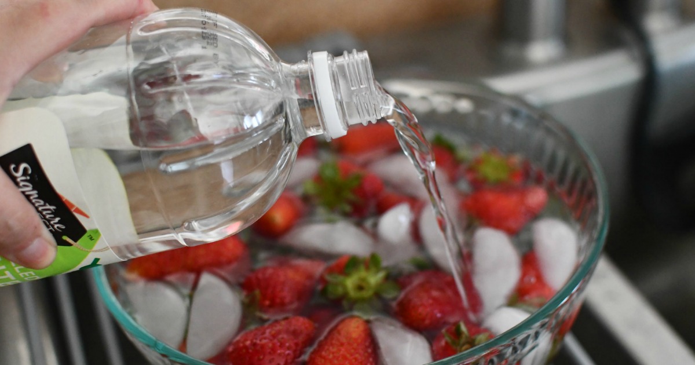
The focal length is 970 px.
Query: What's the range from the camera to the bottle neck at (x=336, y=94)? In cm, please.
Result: 36.2 centimetres
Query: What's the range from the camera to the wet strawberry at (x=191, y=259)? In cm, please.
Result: 42.9 centimetres
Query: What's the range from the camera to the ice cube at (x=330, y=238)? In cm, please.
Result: 44.1 centimetres
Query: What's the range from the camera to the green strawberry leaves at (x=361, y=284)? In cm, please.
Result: 41.5 centimetres
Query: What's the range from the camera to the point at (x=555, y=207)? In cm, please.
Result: 46.8 centimetres
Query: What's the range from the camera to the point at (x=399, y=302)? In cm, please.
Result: 40.8 centimetres
